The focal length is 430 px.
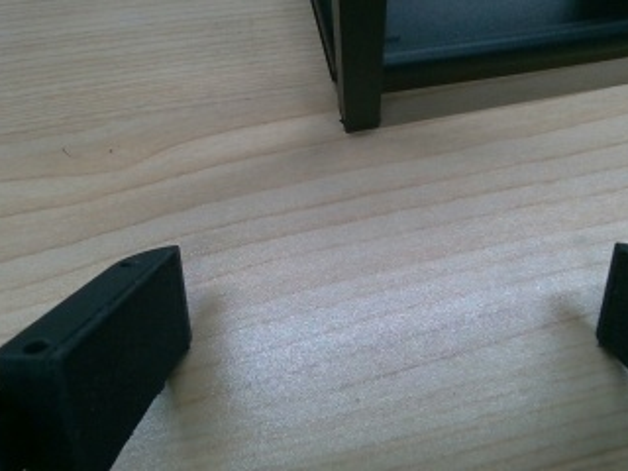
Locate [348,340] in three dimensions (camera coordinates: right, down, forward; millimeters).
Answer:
(6, 19, 76)

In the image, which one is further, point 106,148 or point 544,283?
point 106,148

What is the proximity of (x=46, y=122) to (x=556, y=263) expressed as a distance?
0.116 metres

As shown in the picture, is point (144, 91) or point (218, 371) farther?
point (144, 91)

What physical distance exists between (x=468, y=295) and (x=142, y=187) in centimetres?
7.0

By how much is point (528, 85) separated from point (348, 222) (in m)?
0.057

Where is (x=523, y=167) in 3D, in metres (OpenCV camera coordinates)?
(0.045, -0.015, 0.089)

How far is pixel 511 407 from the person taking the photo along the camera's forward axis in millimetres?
69

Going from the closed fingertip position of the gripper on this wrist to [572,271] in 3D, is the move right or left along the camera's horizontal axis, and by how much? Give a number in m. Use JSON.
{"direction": "right", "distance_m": 0.031}

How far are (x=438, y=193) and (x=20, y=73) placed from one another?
106mm

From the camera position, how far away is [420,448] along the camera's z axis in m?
0.068

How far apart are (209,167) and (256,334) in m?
0.039

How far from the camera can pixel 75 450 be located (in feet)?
0.163

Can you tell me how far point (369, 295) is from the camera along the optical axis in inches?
3.13

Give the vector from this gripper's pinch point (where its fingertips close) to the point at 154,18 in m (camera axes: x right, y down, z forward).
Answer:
(-0.061, -0.066, 0.005)

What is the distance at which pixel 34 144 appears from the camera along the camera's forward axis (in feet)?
0.331

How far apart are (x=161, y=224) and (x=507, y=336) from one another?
7.0cm

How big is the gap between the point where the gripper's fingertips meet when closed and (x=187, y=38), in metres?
0.078

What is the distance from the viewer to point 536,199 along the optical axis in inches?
3.36

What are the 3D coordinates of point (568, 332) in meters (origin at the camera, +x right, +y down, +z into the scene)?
(0.046, 0.018, 0.073)

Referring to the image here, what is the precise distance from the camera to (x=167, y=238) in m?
0.088

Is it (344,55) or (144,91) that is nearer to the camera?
(344,55)

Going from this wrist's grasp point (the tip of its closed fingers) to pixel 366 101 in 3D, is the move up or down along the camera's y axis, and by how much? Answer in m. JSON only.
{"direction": "up", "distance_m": 0.035}

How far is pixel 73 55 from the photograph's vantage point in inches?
4.44

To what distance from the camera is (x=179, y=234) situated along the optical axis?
0.088 meters
